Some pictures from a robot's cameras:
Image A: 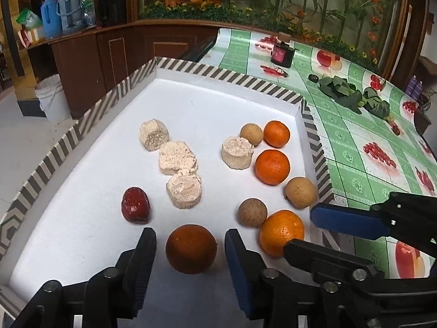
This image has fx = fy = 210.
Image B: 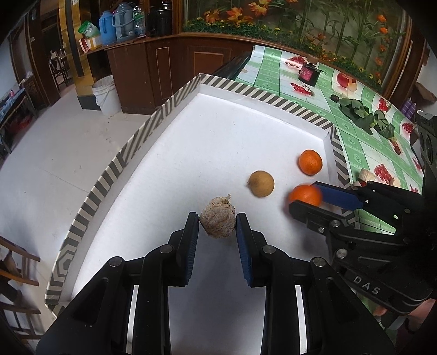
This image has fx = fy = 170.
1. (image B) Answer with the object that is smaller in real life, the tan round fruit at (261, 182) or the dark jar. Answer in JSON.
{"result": "tan round fruit"}
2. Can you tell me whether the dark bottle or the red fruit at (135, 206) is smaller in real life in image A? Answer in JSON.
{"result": "red fruit"}
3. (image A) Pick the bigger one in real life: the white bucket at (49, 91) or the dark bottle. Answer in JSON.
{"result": "white bucket"}
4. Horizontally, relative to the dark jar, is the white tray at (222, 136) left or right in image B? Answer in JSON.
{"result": "left"}
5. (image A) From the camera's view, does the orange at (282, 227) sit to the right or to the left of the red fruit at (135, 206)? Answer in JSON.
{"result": "right"}
